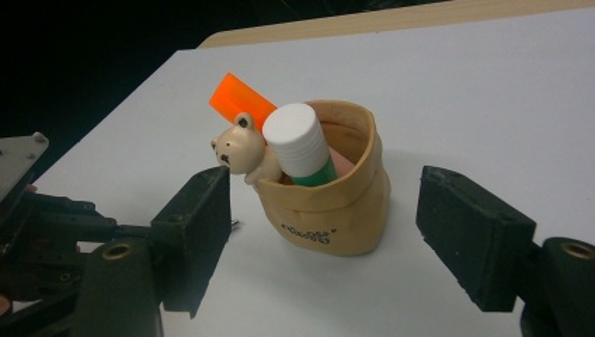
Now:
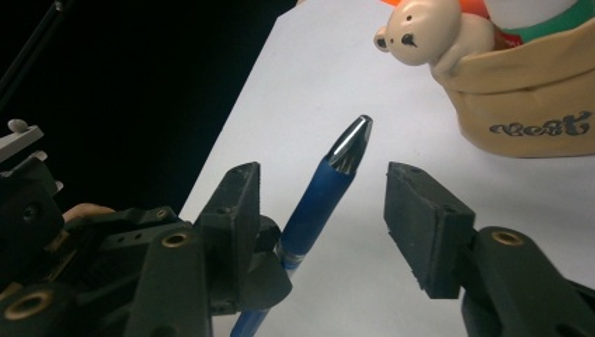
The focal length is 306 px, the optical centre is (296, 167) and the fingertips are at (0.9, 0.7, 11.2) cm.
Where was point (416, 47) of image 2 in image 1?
[229, 164]
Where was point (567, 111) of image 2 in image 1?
[317, 229]
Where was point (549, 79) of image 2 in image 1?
[305, 209]
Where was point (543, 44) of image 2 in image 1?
[299, 190]
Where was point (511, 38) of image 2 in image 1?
[289, 177]
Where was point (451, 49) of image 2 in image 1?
[256, 169]
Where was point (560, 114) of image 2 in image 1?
[314, 229]
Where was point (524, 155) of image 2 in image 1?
[303, 246]
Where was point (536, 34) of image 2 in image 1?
[298, 182]
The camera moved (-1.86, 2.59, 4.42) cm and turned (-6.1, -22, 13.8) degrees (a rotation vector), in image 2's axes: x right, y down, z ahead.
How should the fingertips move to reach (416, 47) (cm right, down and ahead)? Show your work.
In image 1: (229, 164)
Lens distortion: small
Corrected for the turn = (229, 164) rotated by (6.1, 22, -13.8) degrees = (344, 133)
Disparity in y = 133 - 47 = 86 px
Pixels from centre = 133 - 167 = -34 px
Depth = (focal length · move down - pixels from centre · move ahead) / disparity = (306 · 2.59 - (-34) · 4.42) / 86 = (792.54 - (-150.28)) / 86 = 942.82 / 86 = 11.0 cm
Right of the camera = (x - centre x) · depth / focal length = (416 - 296) · 11.0 / 306 = 4.3 cm
Down from the camera = (y - centre y) · depth / focal length = (47 - 167) · 11.0 / 306 = -4.3 cm
Offset = (right, down, depth) - fingertips = (4.3, -4.3, 11.0) - (0.9, 0.7, 11.2) = (3.4, -5.0, -0.2) cm
Would the fingertips close on that exact spot? no
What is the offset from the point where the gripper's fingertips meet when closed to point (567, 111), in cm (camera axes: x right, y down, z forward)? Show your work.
In image 1: (317, 229)
Lens distortion: small
Corrected for the turn = (317, 229) rotated by (6.1, 22, -13.8) degrees = (455, 178)
Disparity in x = 455 - 567 = -112 px
Pixels from centre = 455 - 296 = 159 px
Depth = (focal length · move right - pixels from centre · move ahead) / disparity = (306 · (-1.86) - 159 · 4.42) / (-112) = (-569.16 - 702.78) / (-112) = -1271.94 / (-112) = 11.4 cm
Right of the camera = (x - centre x) · depth / focal length = (567 - 296) · 11.4 / 306 = 10.1 cm
Down from the camera = (y - centre y) · depth / focal length = (111 - 167) · 11.4 / 306 = -2.1 cm
Offset = (right, down, depth) - fingertips = (10.1, -2.1, 11.4) - (0.9, 0.7, 11.2) = (9.2, -2.8, 0.2) cm
Would the fingertips close on that exact spot? no
